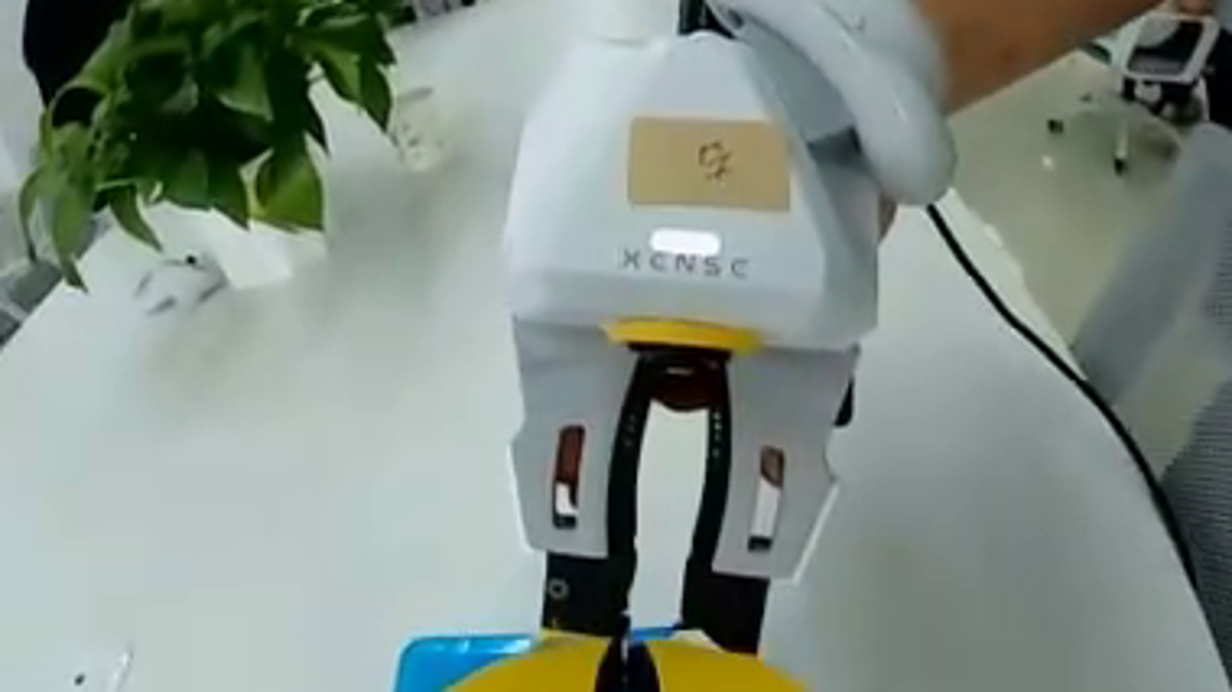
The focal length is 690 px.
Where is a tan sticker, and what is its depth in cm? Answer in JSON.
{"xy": [690, 164], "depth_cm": 10.4}
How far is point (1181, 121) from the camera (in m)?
1.77
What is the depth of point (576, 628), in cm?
17.0
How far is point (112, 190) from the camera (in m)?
0.46
